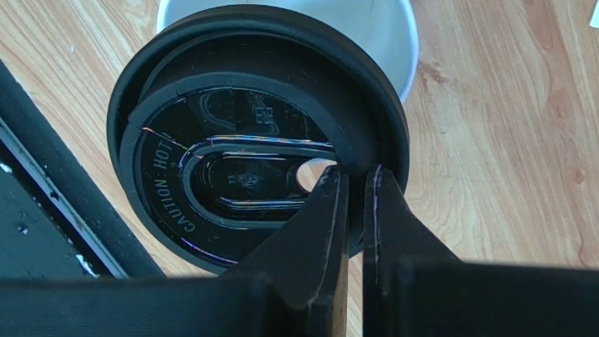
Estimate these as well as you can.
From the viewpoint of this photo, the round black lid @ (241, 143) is 14.5 centimeters away.
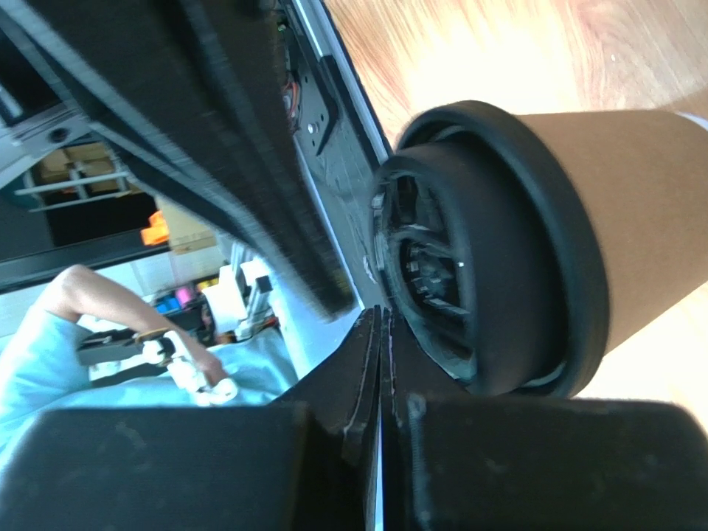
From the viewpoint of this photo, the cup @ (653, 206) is 11.0 centimeters away.
